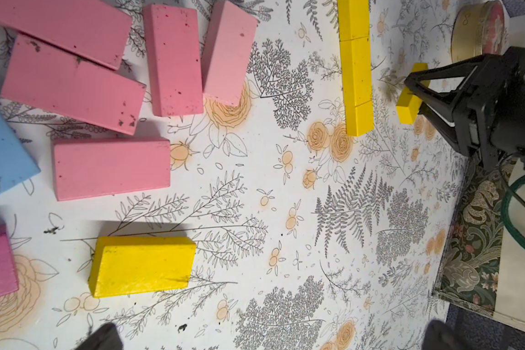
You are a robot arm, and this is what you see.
Q: Under the convention that brightness falls off with distance from the lens in a depth image, which object shows up more brightly, the small yellow block at (411, 106) or the lone yellow block at (143, 266)?
A: The lone yellow block
Q: To put the lone yellow block at (143, 266) dead centre, is aiming the camera a bit more to the left the correct fix?
A: Yes
Q: Suppose the small yellow block at (411, 106) stays put and the lone yellow block at (143, 266) is blown away from it. Would the lone yellow block at (143, 266) drift to the right in the photo?
A: No
Q: If the camera fired its flash, would the lone yellow block at (143, 266) catch more of that light than the small yellow block at (411, 106)?
A: Yes
